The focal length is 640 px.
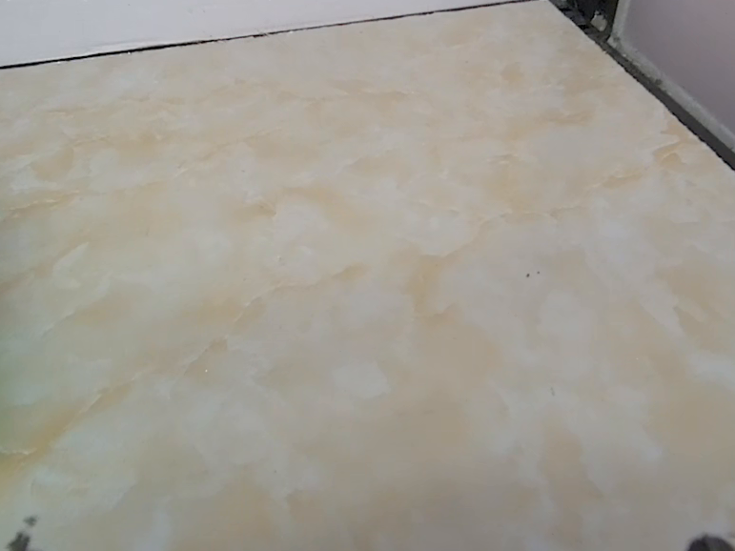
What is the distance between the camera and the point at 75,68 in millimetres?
396

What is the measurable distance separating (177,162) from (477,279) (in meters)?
0.163

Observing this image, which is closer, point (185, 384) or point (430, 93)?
point (185, 384)

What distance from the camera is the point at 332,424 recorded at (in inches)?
8.72

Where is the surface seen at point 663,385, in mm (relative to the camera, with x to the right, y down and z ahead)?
(104, 35, 229)

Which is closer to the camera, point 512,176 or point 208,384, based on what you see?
point 208,384

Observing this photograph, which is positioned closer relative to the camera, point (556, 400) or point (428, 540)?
point (428, 540)

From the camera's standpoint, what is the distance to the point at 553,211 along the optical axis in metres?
0.293

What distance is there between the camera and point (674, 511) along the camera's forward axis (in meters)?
0.199

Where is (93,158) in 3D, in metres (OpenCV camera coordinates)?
(-0.142, -0.058, 0.329)

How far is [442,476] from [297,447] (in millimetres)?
48

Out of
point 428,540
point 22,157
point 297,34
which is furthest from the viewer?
point 297,34

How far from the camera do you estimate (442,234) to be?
284 millimetres

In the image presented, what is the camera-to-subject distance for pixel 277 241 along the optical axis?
0.282 meters

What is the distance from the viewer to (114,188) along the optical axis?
31.2 cm

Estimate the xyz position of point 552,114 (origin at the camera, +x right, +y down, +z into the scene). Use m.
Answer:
(0.102, -0.085, 0.347)

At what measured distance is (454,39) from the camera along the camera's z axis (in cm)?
41.1

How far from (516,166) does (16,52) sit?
0.352 metres

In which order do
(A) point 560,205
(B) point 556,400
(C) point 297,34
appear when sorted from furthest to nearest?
(C) point 297,34
(A) point 560,205
(B) point 556,400

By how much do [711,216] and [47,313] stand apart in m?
0.287

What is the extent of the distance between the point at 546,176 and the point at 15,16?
1.199 ft

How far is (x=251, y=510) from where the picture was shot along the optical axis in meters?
0.203

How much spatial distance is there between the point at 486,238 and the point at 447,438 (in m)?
0.095
